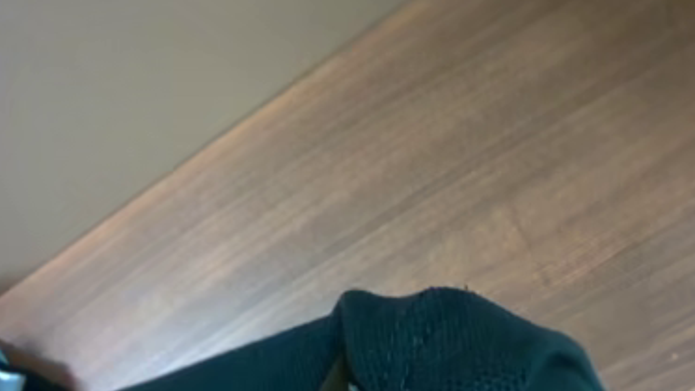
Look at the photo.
how far away is the spot at pixel x=677, y=190 from the camera in this shot
Answer in inches. 20.2 inches
How far does the spot at pixel x=612, y=64 lie from the point of view of this shot, in inches? 22.7 inches
Depth of the spot at pixel x=599, y=358 from the viewer, in inches? 19.8 inches
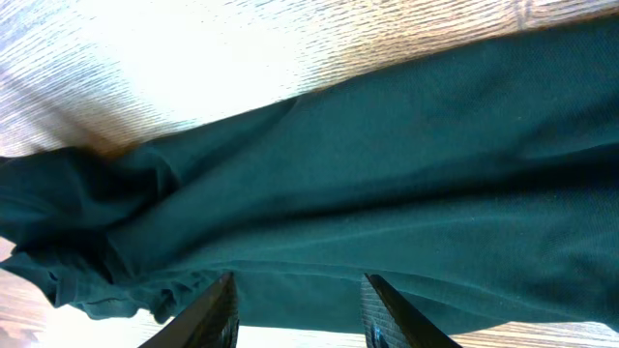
how far away is the spot at pixel x=596, y=143 from the camera in this shot
Answer in inches. 5.3 inches
How far does the spot at pixel x=308, y=202 lie from the point of view of this shot, in inches? 7.8 inches
Depth of the spot at pixel x=423, y=156 from the viewer, in inches? 6.5 inches
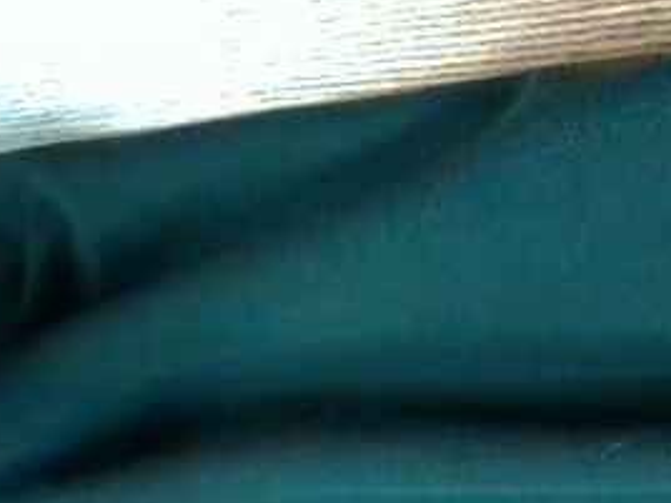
how far away is the spot at pixel x=484, y=379 from the camera in this shot
Answer in inches. 7.4 inches
How far does the spot at pixel x=532, y=294 lie from the point of view of this shot, in inches? 6.9 inches
Depth of the spot at pixel x=86, y=266 from the viewer, in inches? 8.2 inches
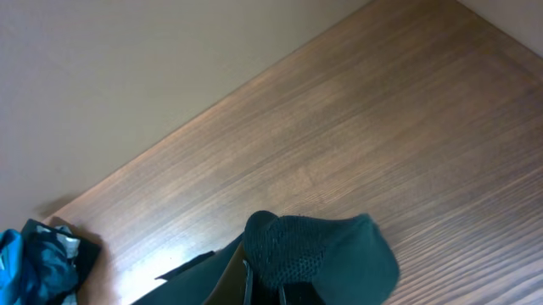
how far away is the spot at pixel x=163, y=277 from the camera in this shot
Answer in inches. 23.9 inches
How far does the spot at pixel x=25, y=182 lie from the point of view of this shot, in inches? 26.2 inches
Depth of the spot at pixel x=298, y=291 from the viewer, in inches? 2.3 inches
